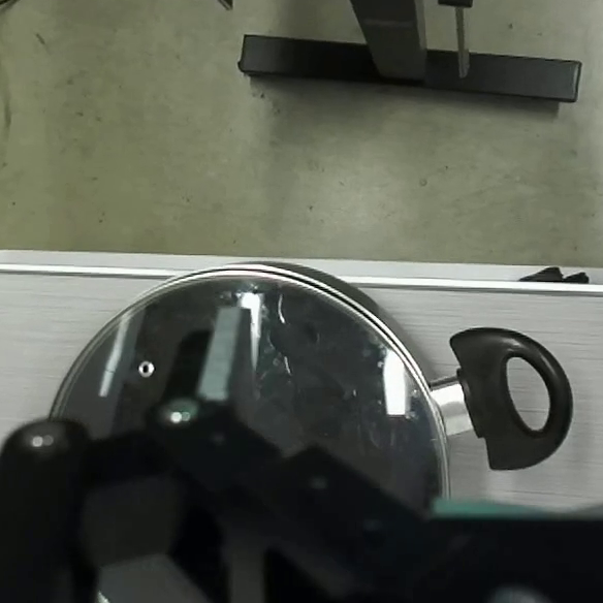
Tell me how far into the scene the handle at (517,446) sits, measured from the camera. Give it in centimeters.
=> I'd say 42.6cm.
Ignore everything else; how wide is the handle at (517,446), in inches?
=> 2.3in
